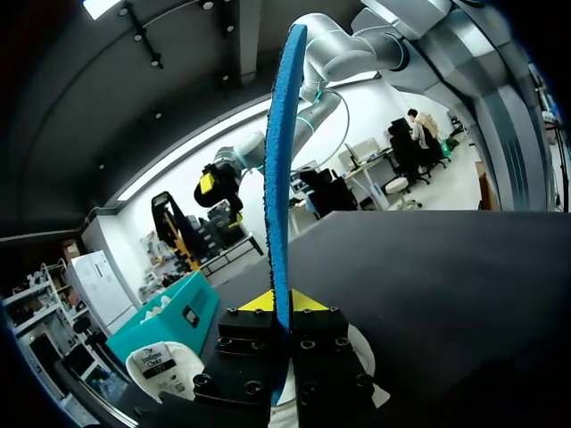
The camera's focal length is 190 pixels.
Between the insole at (279, 179) and the surface at (192, 93), the one more in the foreground is the insole at (279, 179).
Between the surface at (416, 327) and the surface at (384, 334), the one more in the foreground is the surface at (416, 327).
Between the surface at (177, 209) and the surface at (351, 102), the one more in the foreground is the surface at (177, 209).
The distance between the lens and the surface at (138, 202) is 2.80m.
In this image, the depth of the surface at (258, 107) is roughly 2.81m.
